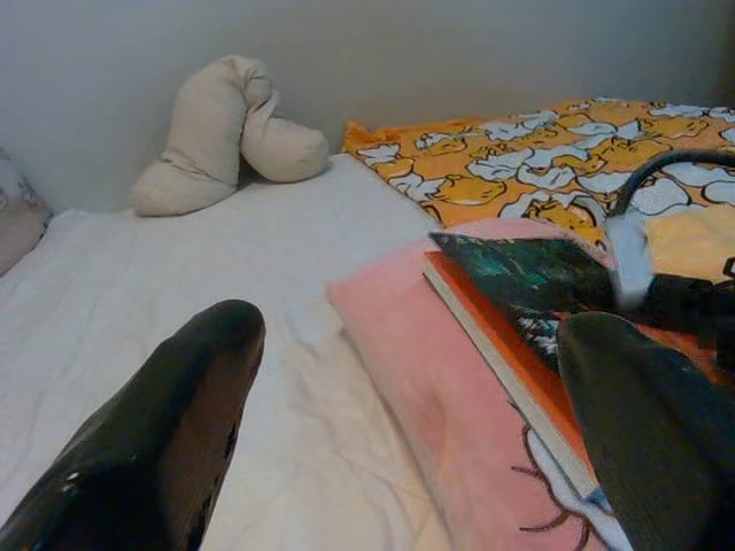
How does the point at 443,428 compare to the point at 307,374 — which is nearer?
the point at 443,428

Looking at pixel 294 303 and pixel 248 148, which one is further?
pixel 248 148

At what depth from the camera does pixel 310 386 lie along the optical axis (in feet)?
1.539

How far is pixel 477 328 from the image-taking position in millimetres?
295

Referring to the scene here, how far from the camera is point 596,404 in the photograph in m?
0.085

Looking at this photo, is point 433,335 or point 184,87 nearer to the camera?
point 433,335

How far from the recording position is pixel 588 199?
739mm

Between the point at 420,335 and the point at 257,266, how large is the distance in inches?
18.31

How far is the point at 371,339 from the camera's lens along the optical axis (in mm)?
395

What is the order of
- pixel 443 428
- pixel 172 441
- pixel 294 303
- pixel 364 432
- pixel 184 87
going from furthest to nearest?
1. pixel 184 87
2. pixel 294 303
3. pixel 364 432
4. pixel 443 428
5. pixel 172 441

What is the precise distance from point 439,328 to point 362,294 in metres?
0.130

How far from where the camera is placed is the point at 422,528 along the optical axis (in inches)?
12.70

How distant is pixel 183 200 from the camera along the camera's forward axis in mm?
1034

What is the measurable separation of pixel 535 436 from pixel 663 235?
0.406m

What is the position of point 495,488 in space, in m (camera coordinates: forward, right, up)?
(0.228, 0.060, -0.104)

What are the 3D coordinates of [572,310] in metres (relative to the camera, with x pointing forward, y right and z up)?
(0.294, 0.125, -0.022)

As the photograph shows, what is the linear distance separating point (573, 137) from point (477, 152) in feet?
0.717

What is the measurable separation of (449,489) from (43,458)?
39.8cm

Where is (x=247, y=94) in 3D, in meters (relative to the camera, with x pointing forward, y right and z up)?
(1.070, -0.285, 0.413)

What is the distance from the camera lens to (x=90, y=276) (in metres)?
0.816

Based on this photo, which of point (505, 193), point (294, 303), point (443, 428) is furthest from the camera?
point (505, 193)

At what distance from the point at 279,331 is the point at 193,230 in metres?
0.461

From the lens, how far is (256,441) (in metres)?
0.416
